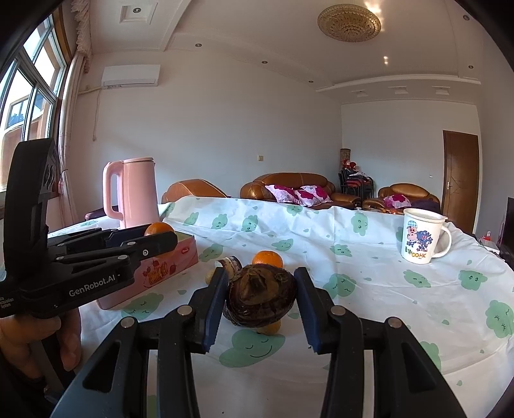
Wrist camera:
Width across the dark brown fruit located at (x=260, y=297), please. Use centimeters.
Approximately 3.6cm
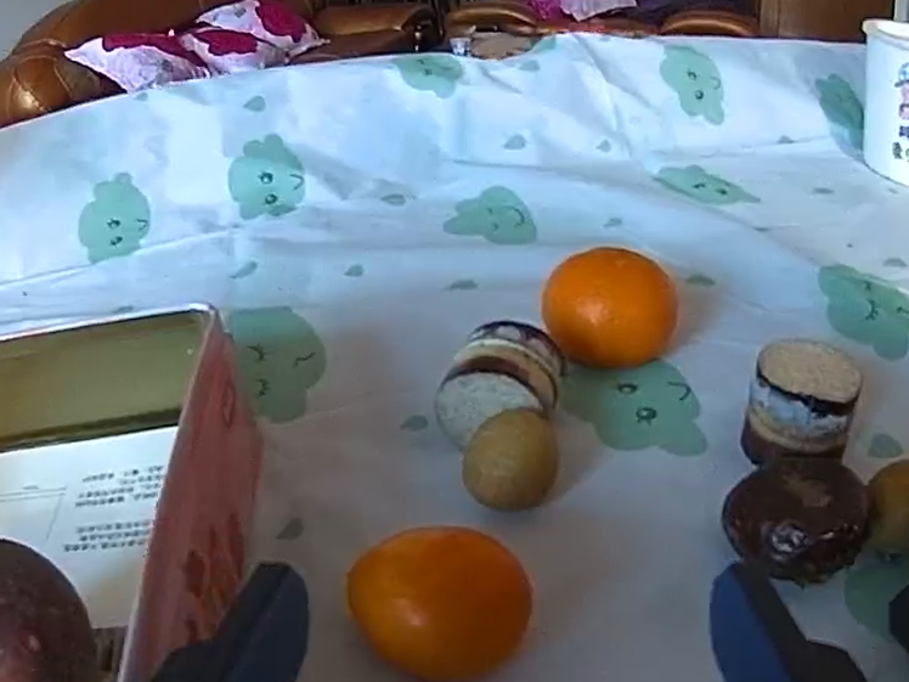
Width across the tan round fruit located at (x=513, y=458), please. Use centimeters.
Approximately 2.6cm
